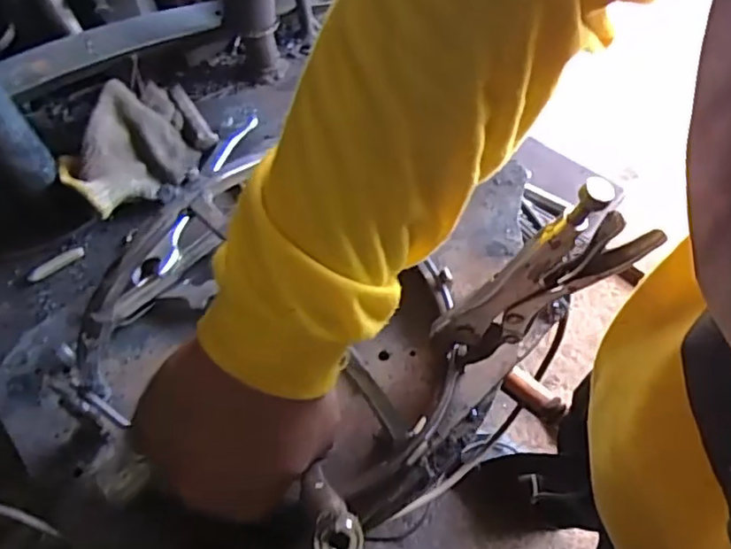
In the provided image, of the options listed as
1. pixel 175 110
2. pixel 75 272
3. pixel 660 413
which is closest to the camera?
pixel 660 413

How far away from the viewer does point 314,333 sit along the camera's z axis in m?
0.243

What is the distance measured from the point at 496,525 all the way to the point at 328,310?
3.460ft

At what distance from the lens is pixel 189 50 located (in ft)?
2.122

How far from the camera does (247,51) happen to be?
656mm

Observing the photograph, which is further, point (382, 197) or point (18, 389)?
point (18, 389)

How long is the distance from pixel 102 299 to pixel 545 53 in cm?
27.1

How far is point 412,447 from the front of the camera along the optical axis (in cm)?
37.7

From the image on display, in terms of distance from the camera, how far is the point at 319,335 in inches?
9.61

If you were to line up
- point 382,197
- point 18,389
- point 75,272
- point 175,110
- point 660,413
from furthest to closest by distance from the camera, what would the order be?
1. point 175,110
2. point 75,272
3. point 18,389
4. point 660,413
5. point 382,197

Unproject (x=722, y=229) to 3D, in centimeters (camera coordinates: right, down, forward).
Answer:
(11.5, -1.4, 19.5)

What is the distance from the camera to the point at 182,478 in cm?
28.3

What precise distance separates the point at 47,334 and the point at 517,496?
0.927 m

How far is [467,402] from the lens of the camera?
40.2 centimetres

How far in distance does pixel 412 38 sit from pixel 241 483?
0.695 feet

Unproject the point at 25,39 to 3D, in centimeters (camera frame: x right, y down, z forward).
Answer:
(-33.9, -23.4, 60.4)

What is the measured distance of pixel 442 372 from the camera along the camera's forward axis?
1.359 feet

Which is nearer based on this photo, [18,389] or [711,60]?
[711,60]

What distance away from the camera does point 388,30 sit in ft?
0.687

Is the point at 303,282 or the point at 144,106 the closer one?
the point at 303,282

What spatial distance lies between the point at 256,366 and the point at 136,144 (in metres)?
0.352

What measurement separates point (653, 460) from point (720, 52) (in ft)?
0.597

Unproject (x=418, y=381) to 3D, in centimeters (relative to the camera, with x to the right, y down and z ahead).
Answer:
(3.6, 7.3, 41.7)
